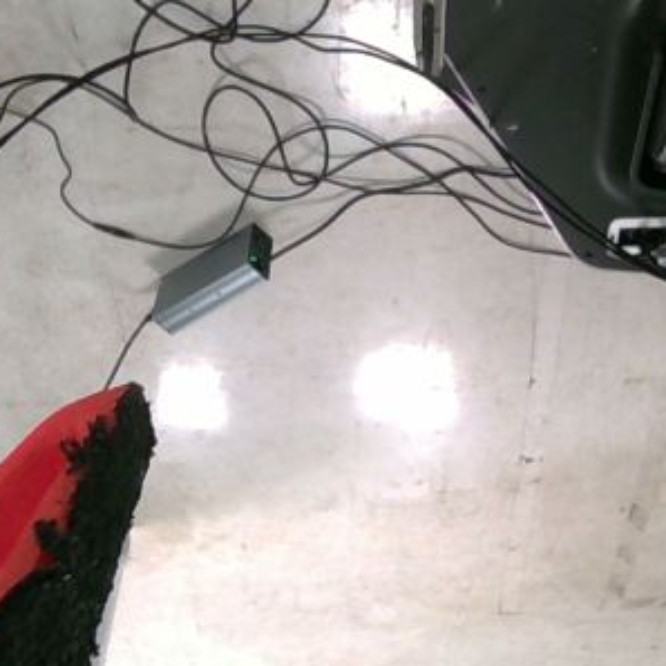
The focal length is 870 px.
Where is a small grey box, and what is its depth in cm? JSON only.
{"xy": [233, 264], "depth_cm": 137.1}
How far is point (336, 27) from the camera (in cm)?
121.1
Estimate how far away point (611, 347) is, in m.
1.693
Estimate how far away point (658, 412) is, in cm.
183.5
